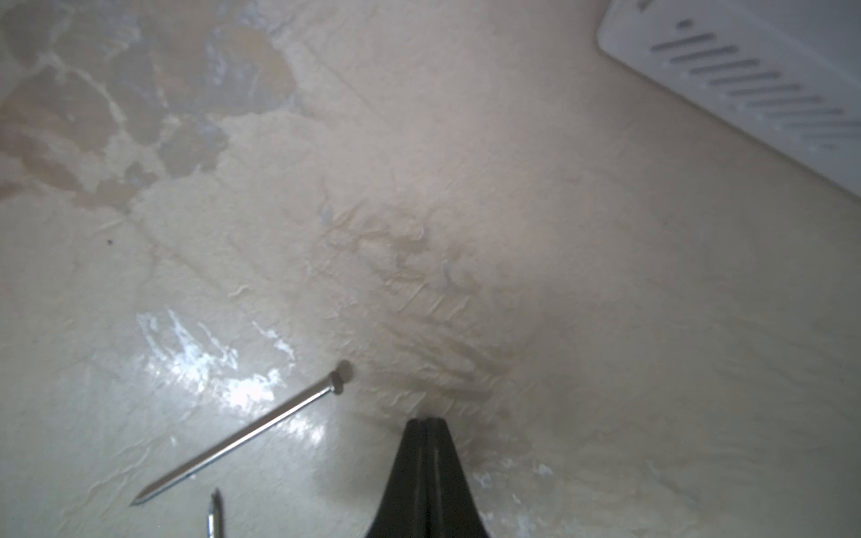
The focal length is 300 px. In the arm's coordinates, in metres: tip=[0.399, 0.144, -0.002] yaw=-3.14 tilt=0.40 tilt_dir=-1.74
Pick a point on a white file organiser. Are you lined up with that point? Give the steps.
White file organiser: at (745, 70)
Going straight down, the gripper lands at: (426, 430)
Offset right in the image ≈ 0.081 m
Offset up in the image ≈ 0.099 m
Image right, in the arm's axes = (cos(yaw), sin(yaw)) = (cos(-3.14), sin(-3.14)) = (-1.000, -0.002)
Image up, in the arm's axes = (-sin(yaw), cos(yaw)) = (0.002, -1.000)
Move = offset right × image right + offset up × image up = 0.081 × (-1.000, -0.002) + 0.099 × (0.002, -1.000) = (-0.081, -0.099) m
Target = tip + move = (0.399, 0.144) + (-0.081, -0.099) = (0.318, 0.045) m
Length of the move = √((-0.081)² + (-0.099)²) = 0.128 m
Lined up (within 0.02 m)? 0.128 ≥ 0.02, so no
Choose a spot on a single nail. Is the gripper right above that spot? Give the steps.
Single nail: at (243, 436)
Going straight down, the gripper lands at: (426, 430)
Offset right in the image ≈ -0.060 m
Offset up in the image ≈ -0.002 m
Image right, in the arm's axes = (cos(yaw), sin(yaw)) = (cos(-3.14), sin(-3.14)) = (-1.000, -0.002)
Image up, in the arm's axes = (-sin(yaw), cos(yaw)) = (0.002, -1.000)
Move = offset right × image right + offset up × image up = -0.060 × (-1.000, -0.002) + (-0.002) × (0.002, -1.000) = (0.060, 0.002) m
Target = tip + move = (0.399, 0.144) + (0.060, 0.002) = (0.459, 0.146) m
Length of the move = √(0.060² + 0.002²) = 0.060 m
Lined up (within 0.02 m)? 0.060 ≥ 0.02, so no
